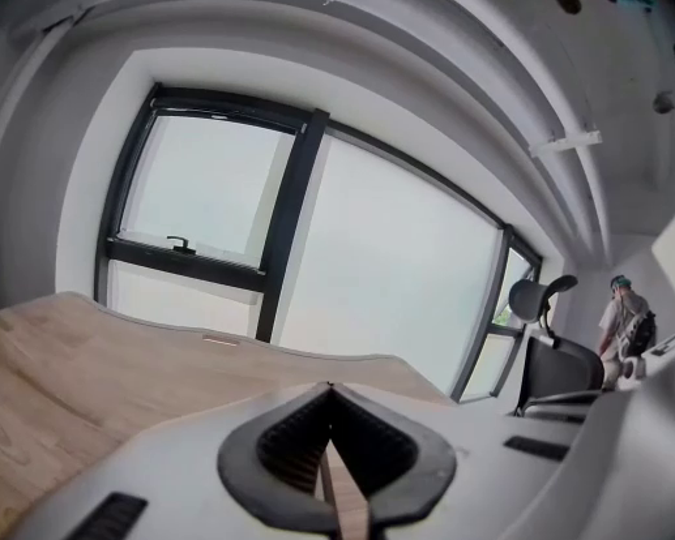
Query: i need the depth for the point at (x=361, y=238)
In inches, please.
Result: It's about 42.7 inches away.
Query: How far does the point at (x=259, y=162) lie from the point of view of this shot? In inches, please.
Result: Approximately 34.7 inches.
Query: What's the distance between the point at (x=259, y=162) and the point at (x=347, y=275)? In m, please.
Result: Straight line: 0.750 metres.
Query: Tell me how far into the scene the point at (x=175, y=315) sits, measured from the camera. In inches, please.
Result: Maybe 31.9 inches.
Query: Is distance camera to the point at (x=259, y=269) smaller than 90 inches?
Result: yes
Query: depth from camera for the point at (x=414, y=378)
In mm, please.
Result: I'd say 590 millimetres.
